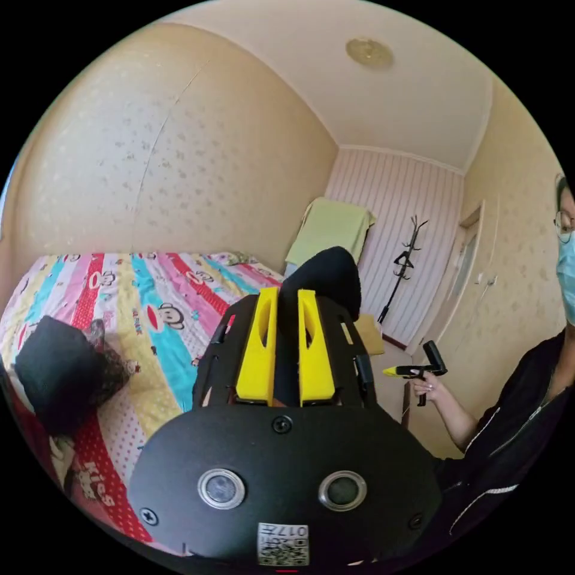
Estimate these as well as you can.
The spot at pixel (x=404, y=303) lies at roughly two hundred thirty-five centimetres from the camera.
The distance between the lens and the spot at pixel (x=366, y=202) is two hundred forty-four centimetres.
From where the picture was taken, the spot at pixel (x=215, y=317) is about seventy-six centimetres away.
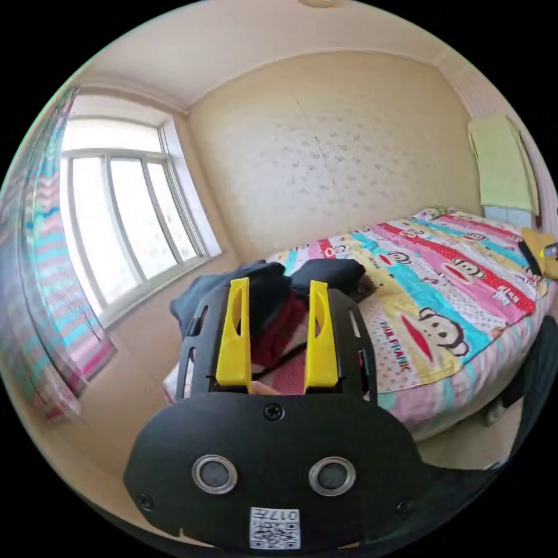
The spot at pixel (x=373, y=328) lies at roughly forty-two centimetres from the camera.
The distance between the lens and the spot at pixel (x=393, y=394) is twenty-four centimetres.
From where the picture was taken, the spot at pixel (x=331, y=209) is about one hundred sixty-four centimetres away.
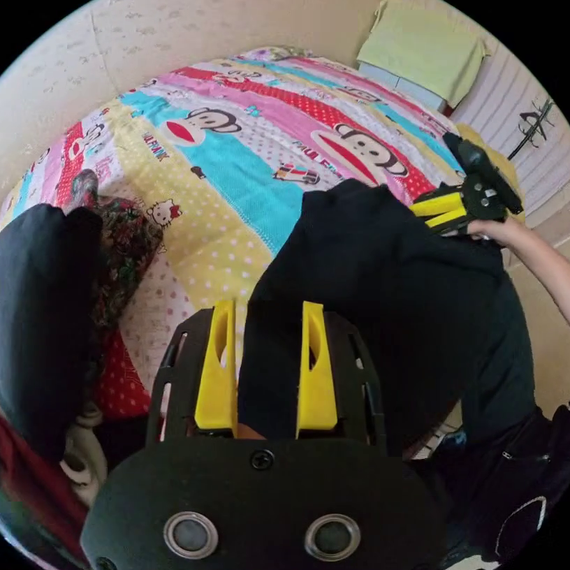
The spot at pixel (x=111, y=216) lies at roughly nineteen centimetres from the camera.
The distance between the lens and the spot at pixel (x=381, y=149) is forty centimetres.
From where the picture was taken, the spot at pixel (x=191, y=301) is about twenty-three centimetres away.
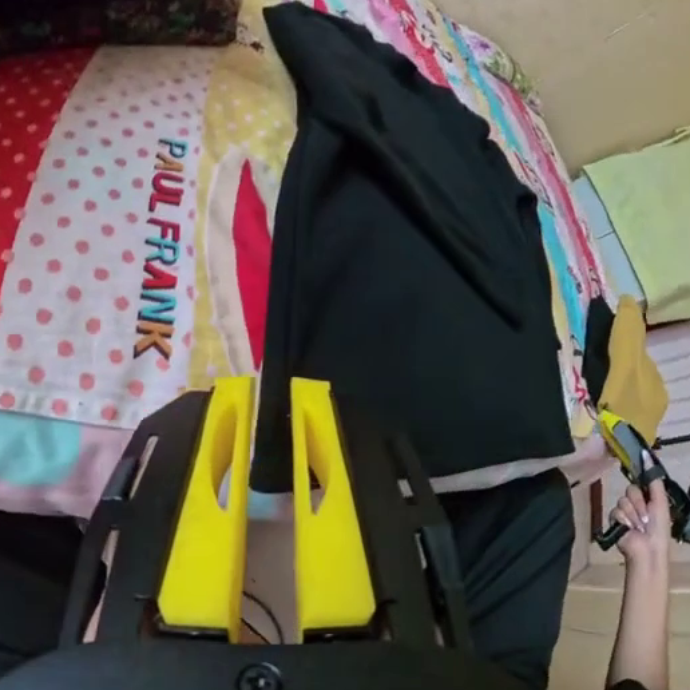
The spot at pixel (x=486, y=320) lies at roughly forty-six centimetres from the camera.
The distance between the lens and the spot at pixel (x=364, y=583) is six centimetres.
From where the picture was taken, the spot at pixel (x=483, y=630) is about forty-one centimetres away.
